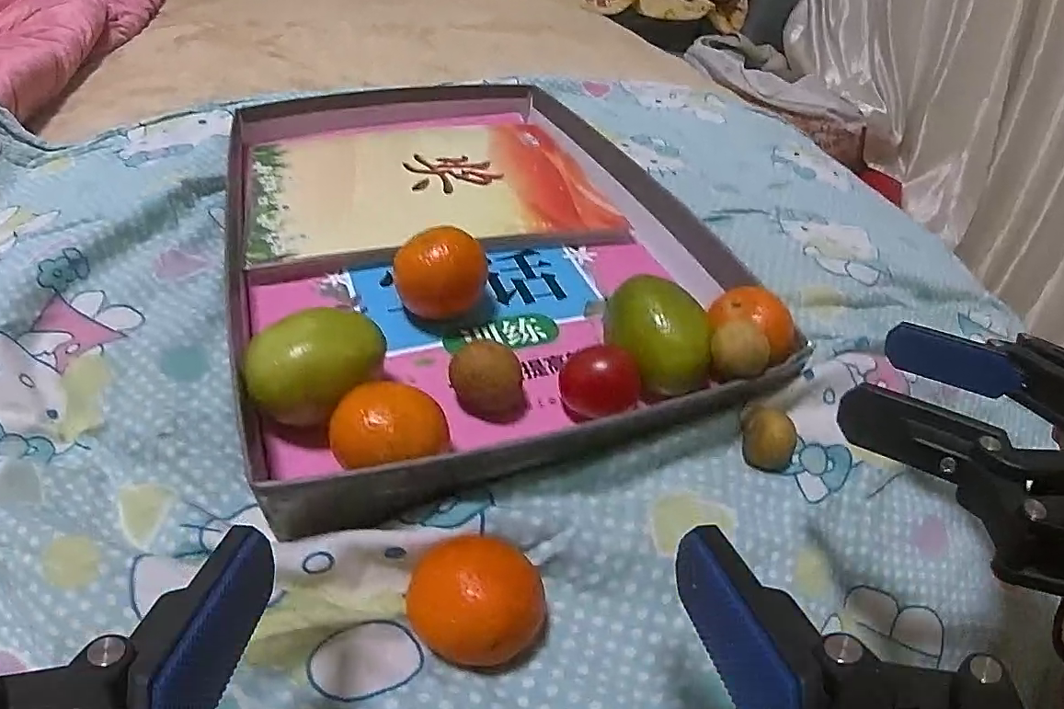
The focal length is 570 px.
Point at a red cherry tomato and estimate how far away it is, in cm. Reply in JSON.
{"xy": [600, 378], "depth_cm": 20.1}
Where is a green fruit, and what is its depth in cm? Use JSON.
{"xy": [318, 353], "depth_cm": 18.1}
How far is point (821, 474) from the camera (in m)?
0.202
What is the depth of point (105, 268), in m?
0.235
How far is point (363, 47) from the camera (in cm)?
54.9
